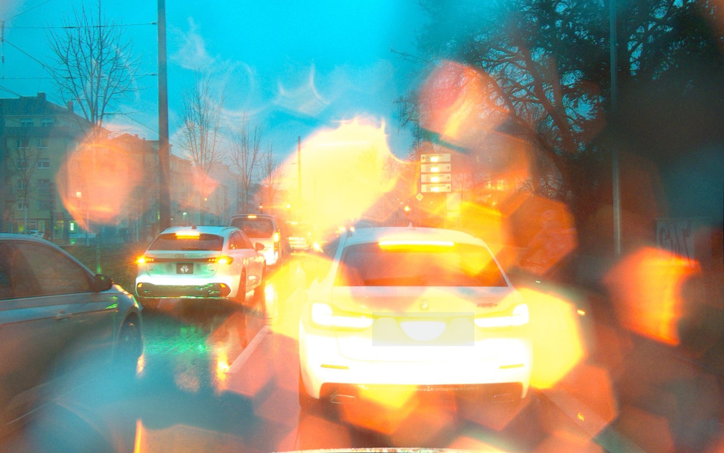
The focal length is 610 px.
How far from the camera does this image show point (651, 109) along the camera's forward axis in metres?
11.3

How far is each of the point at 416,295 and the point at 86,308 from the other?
257 cm

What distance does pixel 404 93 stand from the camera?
116 feet

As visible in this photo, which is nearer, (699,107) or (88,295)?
(88,295)

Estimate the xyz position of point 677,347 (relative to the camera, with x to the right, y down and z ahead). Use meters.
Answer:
(3.73, 1.43, 7.34)

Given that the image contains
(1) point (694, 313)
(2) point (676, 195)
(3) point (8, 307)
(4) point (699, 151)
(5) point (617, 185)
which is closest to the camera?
(3) point (8, 307)

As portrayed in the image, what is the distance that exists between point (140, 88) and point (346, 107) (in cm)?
2201

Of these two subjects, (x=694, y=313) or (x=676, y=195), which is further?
(x=676, y=195)

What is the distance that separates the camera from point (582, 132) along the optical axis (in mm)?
16216

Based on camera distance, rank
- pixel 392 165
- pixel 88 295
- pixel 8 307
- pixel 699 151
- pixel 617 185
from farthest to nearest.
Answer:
1. pixel 392 165
2. pixel 617 185
3. pixel 699 151
4. pixel 88 295
5. pixel 8 307

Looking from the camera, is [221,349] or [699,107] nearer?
[699,107]

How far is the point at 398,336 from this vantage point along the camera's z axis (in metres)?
4.19

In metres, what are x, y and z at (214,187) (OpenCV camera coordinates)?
(-2.64, -0.59, 10.49)

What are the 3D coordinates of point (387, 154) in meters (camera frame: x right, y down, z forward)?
(1.15, -3.84, 36.11)

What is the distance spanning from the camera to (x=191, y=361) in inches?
405

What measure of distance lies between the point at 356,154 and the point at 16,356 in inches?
1287

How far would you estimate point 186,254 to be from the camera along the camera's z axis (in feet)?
34.0

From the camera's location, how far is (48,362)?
13.3 feet

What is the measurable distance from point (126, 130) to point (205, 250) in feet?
16.5

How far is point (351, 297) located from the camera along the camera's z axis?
424 centimetres

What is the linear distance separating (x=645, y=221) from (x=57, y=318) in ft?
43.0

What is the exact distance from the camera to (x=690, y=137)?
902 centimetres

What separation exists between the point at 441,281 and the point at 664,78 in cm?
1054
